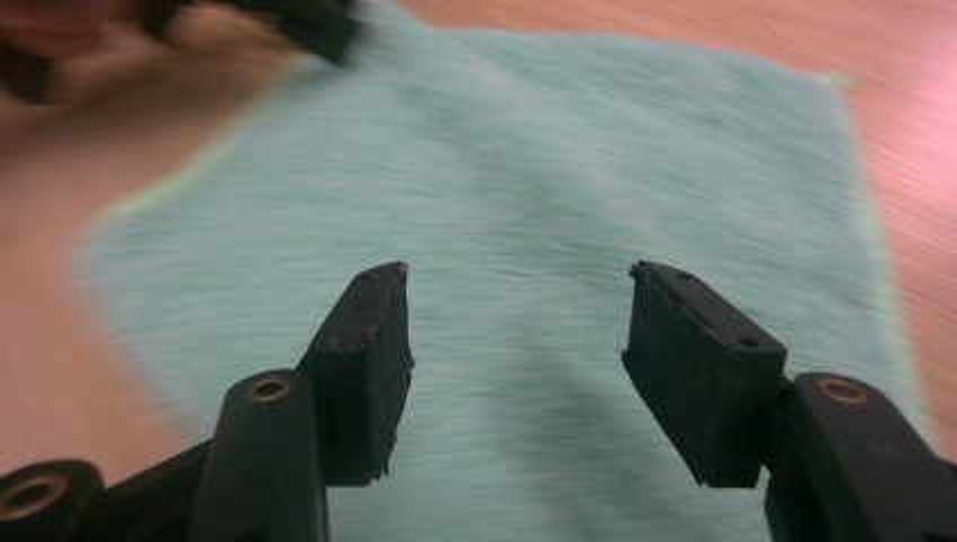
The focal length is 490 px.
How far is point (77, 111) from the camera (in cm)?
24.5
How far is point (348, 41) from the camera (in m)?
0.21
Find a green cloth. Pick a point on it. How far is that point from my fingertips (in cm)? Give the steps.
Where the fingertips would meet: pixel (516, 308), depth ≈ 11.2 cm
Green cloth: pixel (515, 161), depth ≈ 19.6 cm
Ahead = object depth − fingertip depth = 19.6 − 11.2 = 8.4 cm
Right of the fingertips ≈ 0.7 cm
Down from the fingertips ≈ -5.3 cm
Straight-line distance = √(ahead² + right² + down²) = √(8.4² + 0.7² + (-5.3)²) = 10.0 cm
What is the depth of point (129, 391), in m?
0.15
